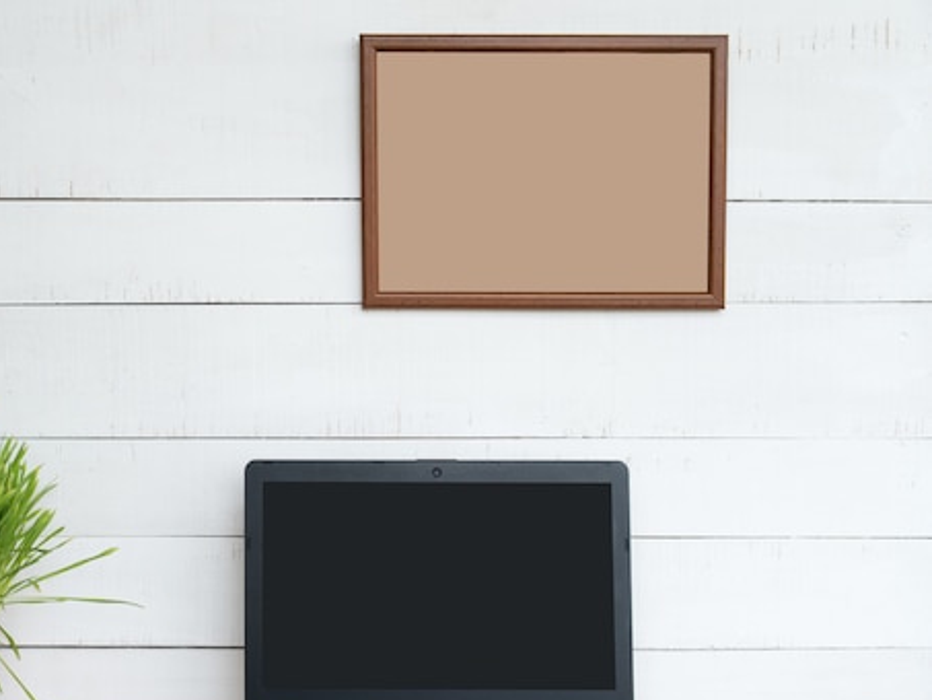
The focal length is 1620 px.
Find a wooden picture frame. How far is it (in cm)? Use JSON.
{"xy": [542, 167], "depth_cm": 148.8}
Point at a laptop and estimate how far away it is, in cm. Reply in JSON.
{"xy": [439, 651], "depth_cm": 142.9}
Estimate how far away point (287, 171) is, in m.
1.501
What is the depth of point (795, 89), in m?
1.487
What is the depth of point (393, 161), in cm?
148.9
